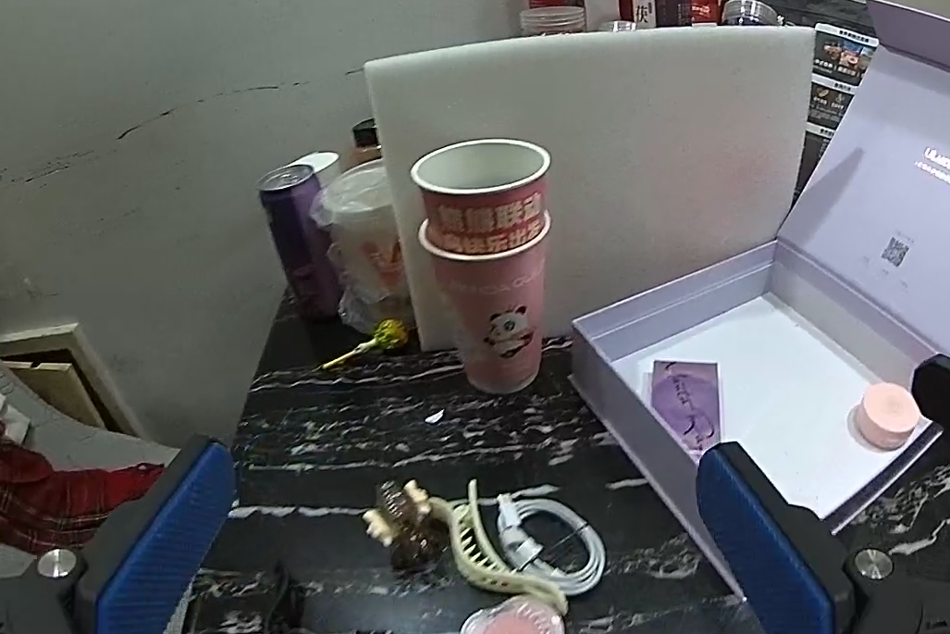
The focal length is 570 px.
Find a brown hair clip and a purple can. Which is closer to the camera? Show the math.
Brown hair clip: at (403, 518), depth ≈ 31.1 cm
Purple can: at (302, 245), depth ≈ 49.6 cm
Comparison: 31.1 < 49.6
Answer: brown hair clip
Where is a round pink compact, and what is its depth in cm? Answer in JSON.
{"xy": [884, 414], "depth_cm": 31.2}
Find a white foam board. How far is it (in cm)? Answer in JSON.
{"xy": [602, 153], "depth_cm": 39.9}
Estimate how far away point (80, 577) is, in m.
0.060
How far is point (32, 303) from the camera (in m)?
0.745
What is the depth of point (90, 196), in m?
0.657
